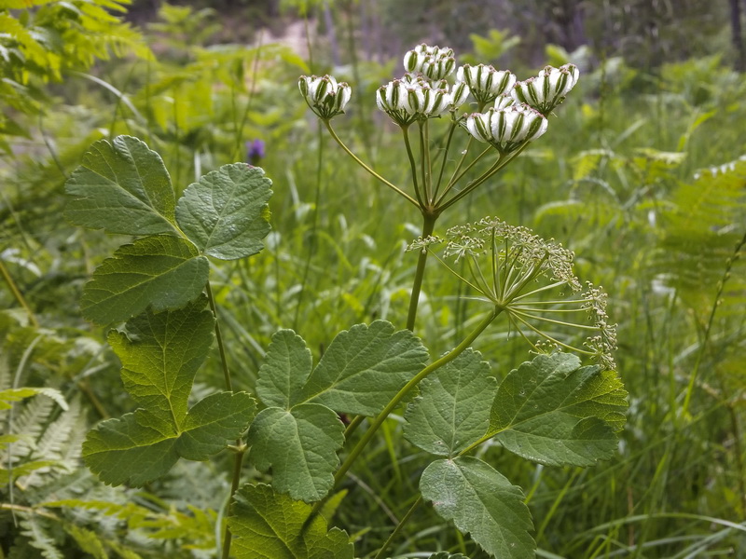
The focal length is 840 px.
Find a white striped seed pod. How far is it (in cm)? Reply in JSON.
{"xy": [507, 127], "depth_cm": 30.8}
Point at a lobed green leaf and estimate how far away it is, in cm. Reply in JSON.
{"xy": [559, 411], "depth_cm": 31.1}
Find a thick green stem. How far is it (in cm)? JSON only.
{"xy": [398, 399], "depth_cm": 30.4}
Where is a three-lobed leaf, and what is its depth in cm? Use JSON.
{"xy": [165, 401], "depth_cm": 31.4}
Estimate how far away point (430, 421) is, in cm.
31.6
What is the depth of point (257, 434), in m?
0.304
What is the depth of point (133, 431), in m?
0.310
